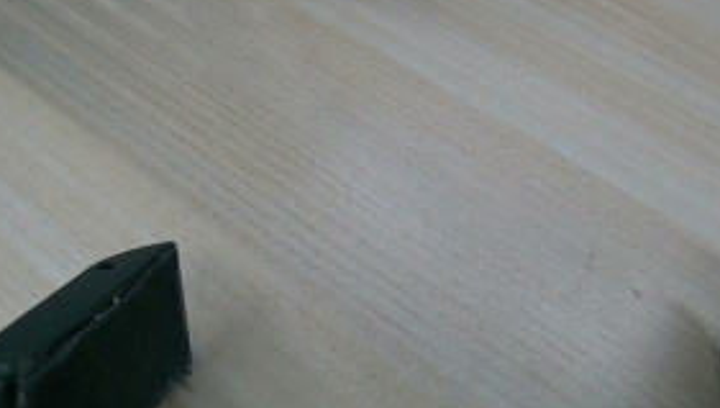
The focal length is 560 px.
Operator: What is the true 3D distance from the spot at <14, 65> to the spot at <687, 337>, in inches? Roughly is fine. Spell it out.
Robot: Eight inches.
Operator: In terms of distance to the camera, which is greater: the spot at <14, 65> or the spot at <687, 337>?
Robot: The spot at <14, 65>.
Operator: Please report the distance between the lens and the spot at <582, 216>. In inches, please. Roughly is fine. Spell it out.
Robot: Five inches.
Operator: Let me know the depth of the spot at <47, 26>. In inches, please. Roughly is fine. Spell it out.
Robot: Seven inches.
